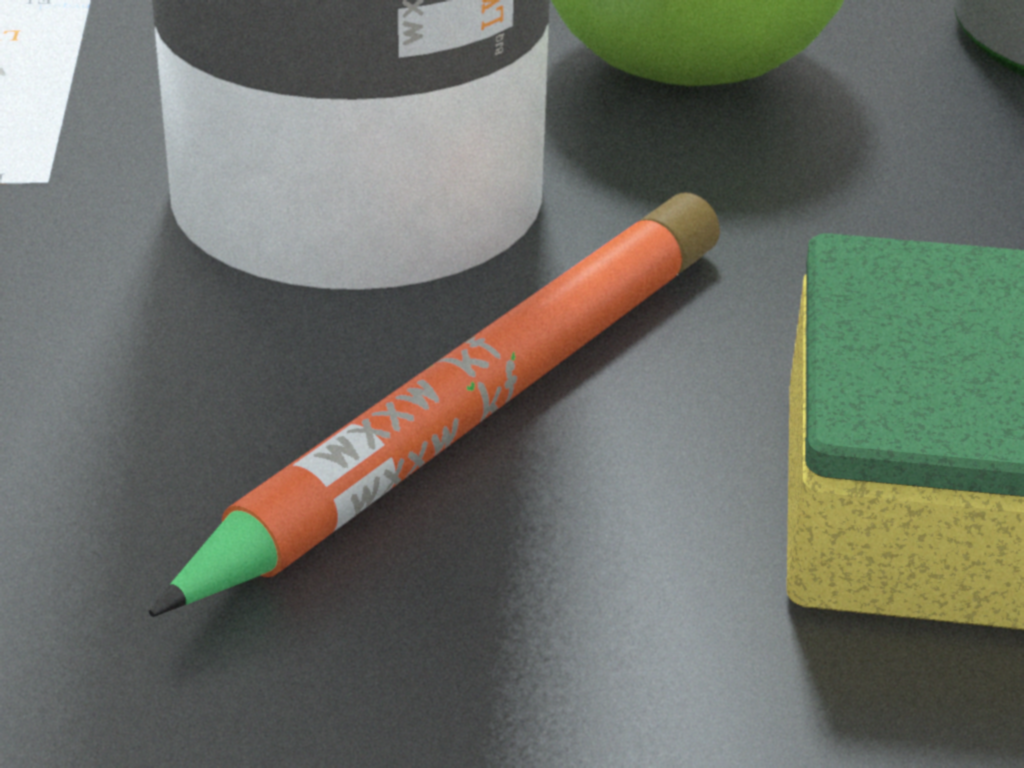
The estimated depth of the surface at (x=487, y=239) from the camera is 37.0 cm.
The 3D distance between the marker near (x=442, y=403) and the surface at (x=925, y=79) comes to 18.0 cm.
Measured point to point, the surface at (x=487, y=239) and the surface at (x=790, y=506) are 9.5 cm apart.
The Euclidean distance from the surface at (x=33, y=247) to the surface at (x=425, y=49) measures 9.1 cm.
